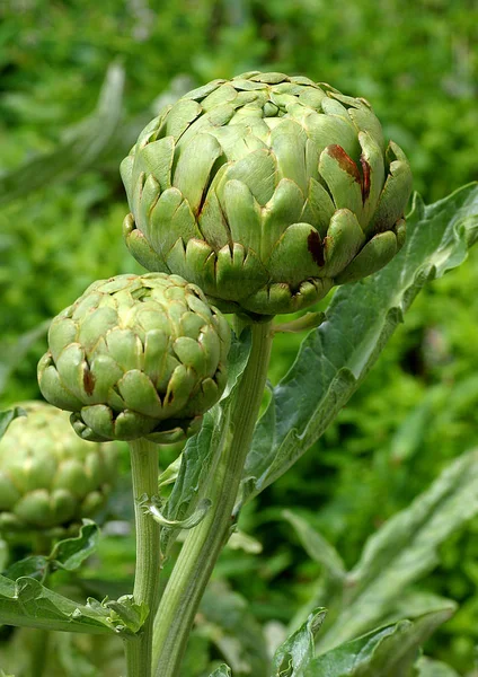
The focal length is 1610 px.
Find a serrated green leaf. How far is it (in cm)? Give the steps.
Position in the image: (202, 449)
Edges: (164, 551), (249, 332)
Apparent size = √((249 - 164)² + (551 - 332)²) = 235 px
Actual size ≈ 9.4 cm
Depth = focal length · actual size / apparent size = 1610 · 9.4 / 235 = 64.4 cm
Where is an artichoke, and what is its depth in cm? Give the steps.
Position in the image: (266, 191)
Edges: (129, 193), (410, 188)
Apparent size = √((410 - 129)² + (193 - 188)²) = 281 px
Actual size ≈ 10.9 cm
Depth = focal length · actual size / apparent size = 1610 · 10.9 / 281 = 62.5 cm
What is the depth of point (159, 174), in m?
0.628
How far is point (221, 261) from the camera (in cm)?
61.8
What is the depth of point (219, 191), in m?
0.615
